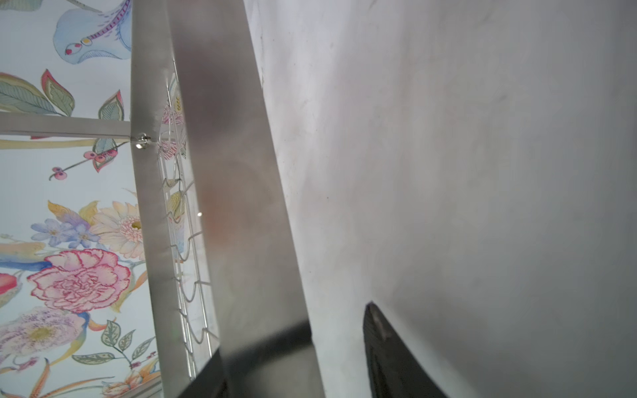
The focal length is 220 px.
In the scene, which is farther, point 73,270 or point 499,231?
point 73,270

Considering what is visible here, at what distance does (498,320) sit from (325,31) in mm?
131

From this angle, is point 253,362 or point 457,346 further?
point 457,346

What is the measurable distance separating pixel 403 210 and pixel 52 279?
0.589 metres

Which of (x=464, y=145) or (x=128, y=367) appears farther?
(x=128, y=367)

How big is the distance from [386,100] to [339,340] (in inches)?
4.77

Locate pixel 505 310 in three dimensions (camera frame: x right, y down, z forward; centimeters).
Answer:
(6.1, 3.6, 6.9)

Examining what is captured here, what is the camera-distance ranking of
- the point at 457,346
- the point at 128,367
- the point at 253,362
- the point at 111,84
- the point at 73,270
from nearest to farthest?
the point at 253,362, the point at 457,346, the point at 111,84, the point at 73,270, the point at 128,367

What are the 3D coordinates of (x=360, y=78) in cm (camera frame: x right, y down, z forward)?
(2.2, -4.6, 9.8)

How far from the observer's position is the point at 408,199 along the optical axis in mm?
89

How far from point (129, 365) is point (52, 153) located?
569mm

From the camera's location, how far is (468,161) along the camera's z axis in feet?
0.237

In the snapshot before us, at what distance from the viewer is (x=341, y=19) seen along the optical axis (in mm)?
103

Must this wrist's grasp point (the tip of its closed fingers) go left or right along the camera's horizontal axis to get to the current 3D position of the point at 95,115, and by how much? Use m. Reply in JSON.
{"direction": "left", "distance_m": 0.310}

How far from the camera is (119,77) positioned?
0.316 m

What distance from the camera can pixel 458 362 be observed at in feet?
0.266

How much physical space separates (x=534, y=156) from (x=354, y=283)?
85 mm

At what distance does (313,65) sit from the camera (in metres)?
0.119

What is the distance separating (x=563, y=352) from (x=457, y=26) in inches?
3.68

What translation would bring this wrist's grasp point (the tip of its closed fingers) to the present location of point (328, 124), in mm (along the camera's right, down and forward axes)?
(10, -81, 21)

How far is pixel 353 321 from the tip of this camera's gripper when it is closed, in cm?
3.6

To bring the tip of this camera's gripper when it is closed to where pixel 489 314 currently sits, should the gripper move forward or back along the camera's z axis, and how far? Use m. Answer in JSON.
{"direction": "back", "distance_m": 0.022}

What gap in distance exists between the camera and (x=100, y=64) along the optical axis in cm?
29.9

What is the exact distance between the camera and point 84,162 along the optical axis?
0.338 m

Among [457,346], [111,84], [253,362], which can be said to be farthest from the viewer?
[111,84]

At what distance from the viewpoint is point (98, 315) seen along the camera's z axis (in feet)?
1.540

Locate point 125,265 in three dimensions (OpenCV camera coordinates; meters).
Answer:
(-0.374, 0.146, 0.450)
